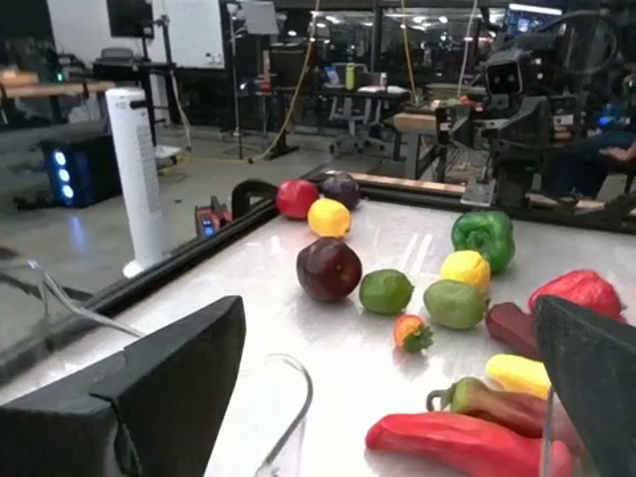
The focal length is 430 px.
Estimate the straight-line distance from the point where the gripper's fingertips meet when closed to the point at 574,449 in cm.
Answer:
22.2

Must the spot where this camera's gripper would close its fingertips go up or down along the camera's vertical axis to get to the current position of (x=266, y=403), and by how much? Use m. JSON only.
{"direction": "down", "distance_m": 0.104}

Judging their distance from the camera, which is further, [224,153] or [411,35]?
[224,153]

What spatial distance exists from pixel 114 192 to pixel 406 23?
3.187 meters

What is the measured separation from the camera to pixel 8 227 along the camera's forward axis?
2908 mm

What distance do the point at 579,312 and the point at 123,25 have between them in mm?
4232

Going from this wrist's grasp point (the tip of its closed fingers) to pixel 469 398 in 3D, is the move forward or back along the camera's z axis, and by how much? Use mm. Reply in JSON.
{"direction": "forward", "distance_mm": 177}

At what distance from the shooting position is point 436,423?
0.264m

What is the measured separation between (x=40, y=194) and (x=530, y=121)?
3.606 metres

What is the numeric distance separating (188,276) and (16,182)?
3.463 metres

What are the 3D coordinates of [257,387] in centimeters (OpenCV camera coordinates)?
(-4.7, 11.7, 34.0)

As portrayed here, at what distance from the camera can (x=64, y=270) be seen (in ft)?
7.751

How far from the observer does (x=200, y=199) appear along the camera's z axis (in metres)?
3.391

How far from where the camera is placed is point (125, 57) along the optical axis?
12.260 feet

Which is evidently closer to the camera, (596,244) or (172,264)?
(172,264)

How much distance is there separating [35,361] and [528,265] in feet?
1.757

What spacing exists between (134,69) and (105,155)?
0.901 metres

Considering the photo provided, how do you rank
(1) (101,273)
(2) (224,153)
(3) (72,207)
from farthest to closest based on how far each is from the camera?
(2) (224,153) > (3) (72,207) > (1) (101,273)

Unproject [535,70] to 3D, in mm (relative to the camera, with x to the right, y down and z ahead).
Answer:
(276, -212, 522)

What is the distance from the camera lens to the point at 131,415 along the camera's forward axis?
0.063 metres

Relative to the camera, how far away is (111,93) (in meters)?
1.957

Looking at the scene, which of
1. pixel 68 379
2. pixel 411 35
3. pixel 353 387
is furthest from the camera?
pixel 411 35

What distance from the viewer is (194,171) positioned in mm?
4196

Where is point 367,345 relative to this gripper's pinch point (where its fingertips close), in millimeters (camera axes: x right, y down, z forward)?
(28, 77, 281)

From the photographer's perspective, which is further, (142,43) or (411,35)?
(411,35)

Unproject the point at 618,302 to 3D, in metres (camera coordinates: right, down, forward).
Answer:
(0.261, 0.056, 0.351)

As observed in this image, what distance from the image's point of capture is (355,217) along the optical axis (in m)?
0.694
